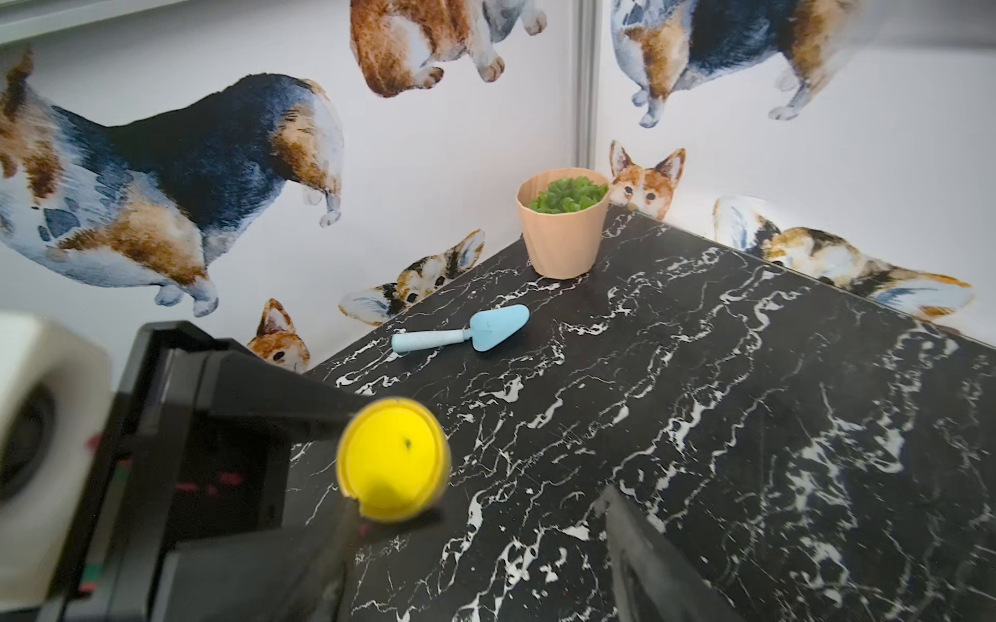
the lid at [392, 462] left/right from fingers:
left: 2.6 cm
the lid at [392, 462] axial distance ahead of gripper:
0.7 cm
